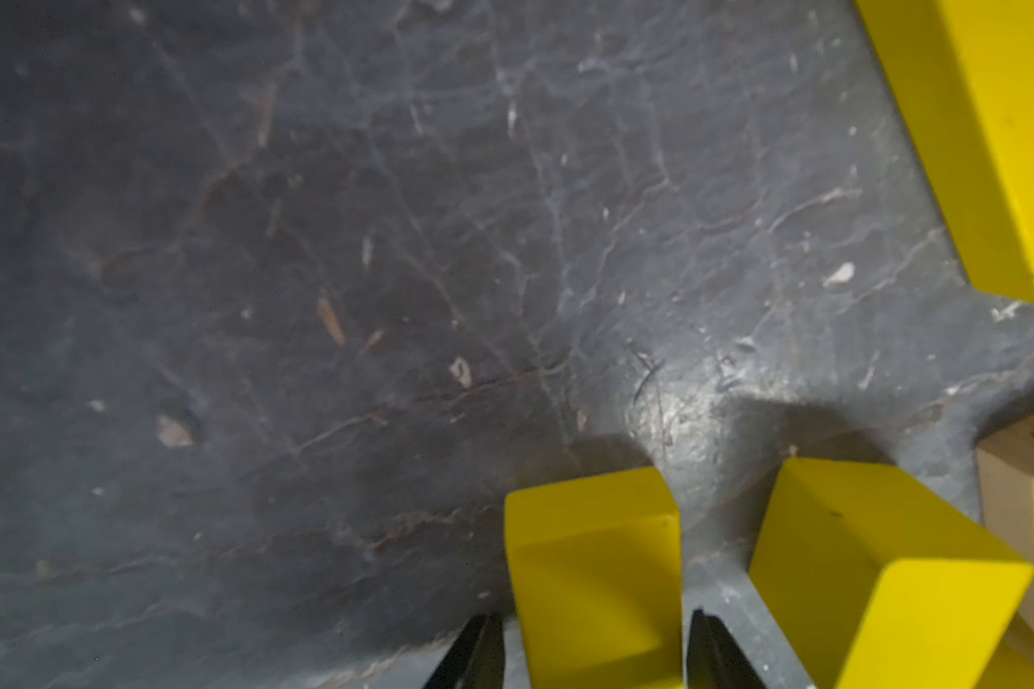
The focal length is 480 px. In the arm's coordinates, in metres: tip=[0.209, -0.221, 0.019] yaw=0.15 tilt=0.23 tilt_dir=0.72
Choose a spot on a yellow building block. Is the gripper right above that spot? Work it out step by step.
Yellow building block: at (1024, 51)
Spot straight below the gripper: (590, 644)
Offset right in the image ~ 0.059 m
Offset up in the image ~ 0.096 m
Image right, in the arm's axes = (cos(yaw), sin(yaw)) = (cos(0.15), sin(0.15)) = (0.989, 0.149)
Image up, in the arm's axes = (-sin(yaw), cos(yaw)) = (-0.149, 0.989)
Move = offset right * image right + offset up * image up = 0.059 * (0.989, 0.149) + 0.096 * (-0.149, 0.989) = (0.044, 0.104) m
New position = tip + move = (0.209, -0.221) + (0.044, 0.104) = (0.253, -0.117) m
Length of the move = sqrt(0.044**2 + 0.104**2) = 0.113 m
Lined up (within 0.02 m)? 0.113 >= 0.02, so no
